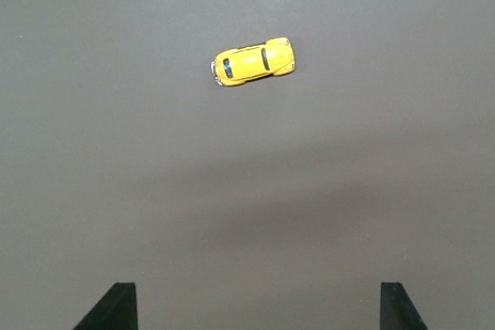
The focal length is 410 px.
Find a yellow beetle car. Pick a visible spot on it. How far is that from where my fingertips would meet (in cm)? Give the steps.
Where the fingertips would meet: pixel (260, 289), depth ~ 16.4 cm
Yellow beetle car: pixel (236, 66), depth ~ 53.8 cm
Ahead = object depth - fingertip depth = 53.8 - 16.4 = 37.4 cm
Right of the fingertips ~ -5.4 cm
Down from the fingertips ~ -14.8 cm
Distance = sqrt(ahead**2 + right**2 + down**2) = sqrt(37.4**2 + (-5.4)**2 + (-14.8)**2) = 40.6 cm
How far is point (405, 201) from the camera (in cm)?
60.3
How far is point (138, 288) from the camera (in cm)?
61.9
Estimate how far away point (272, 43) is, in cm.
55.0
